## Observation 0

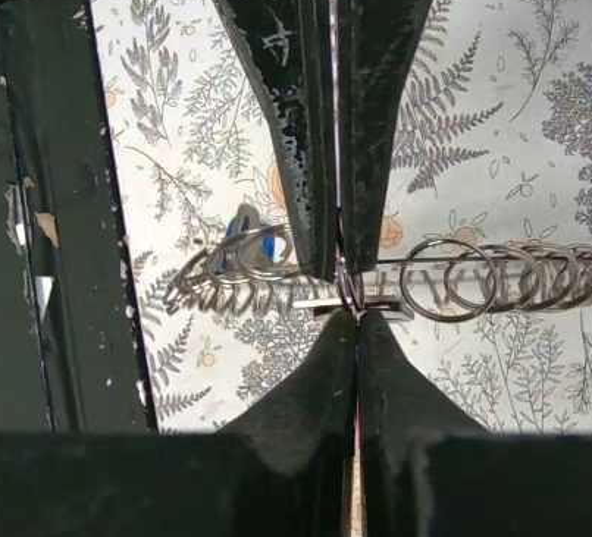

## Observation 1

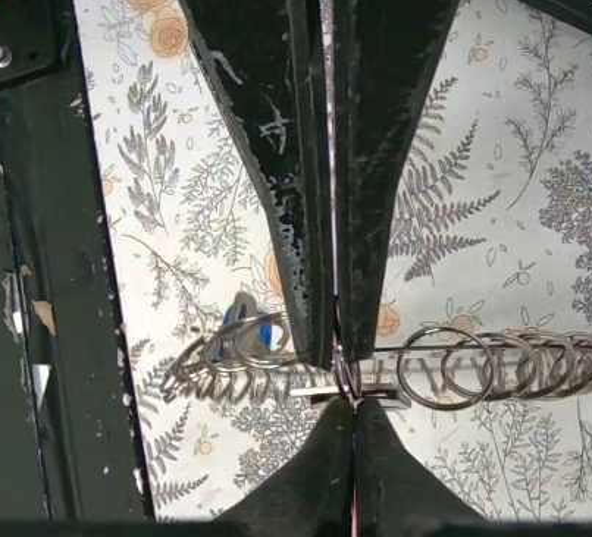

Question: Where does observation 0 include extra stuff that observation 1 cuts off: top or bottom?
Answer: bottom

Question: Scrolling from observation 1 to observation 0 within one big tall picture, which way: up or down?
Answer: down

